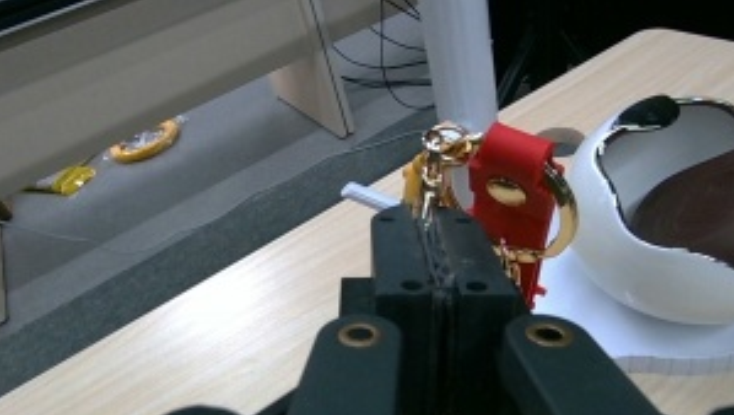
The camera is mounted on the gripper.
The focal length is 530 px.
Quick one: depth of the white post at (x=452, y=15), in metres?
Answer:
0.163 metres, roughly.
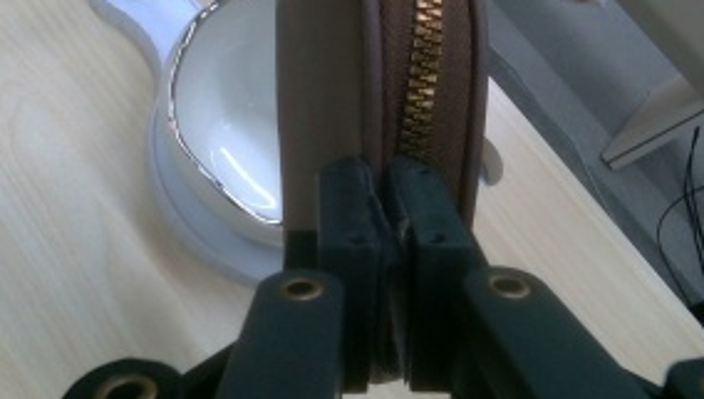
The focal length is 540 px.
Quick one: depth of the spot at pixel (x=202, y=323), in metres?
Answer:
0.277 metres, roughly.
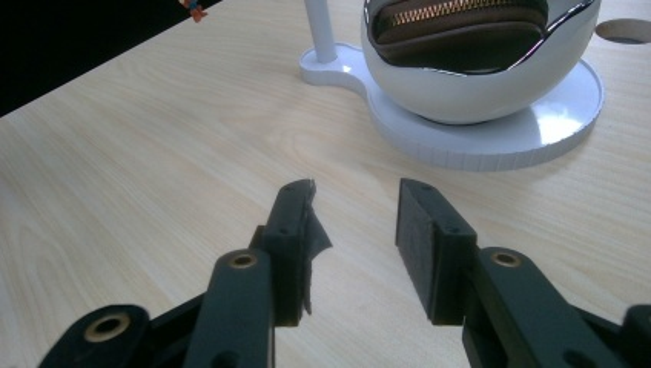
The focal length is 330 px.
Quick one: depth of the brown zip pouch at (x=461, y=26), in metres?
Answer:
0.157 metres, roughly.
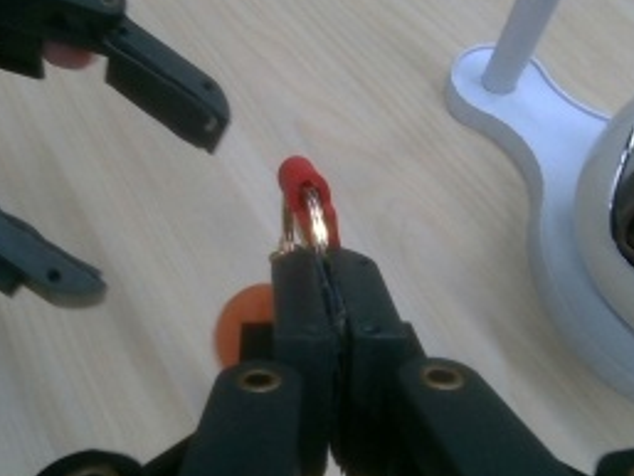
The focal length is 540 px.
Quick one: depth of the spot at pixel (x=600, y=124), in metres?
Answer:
0.318 metres, roughly.
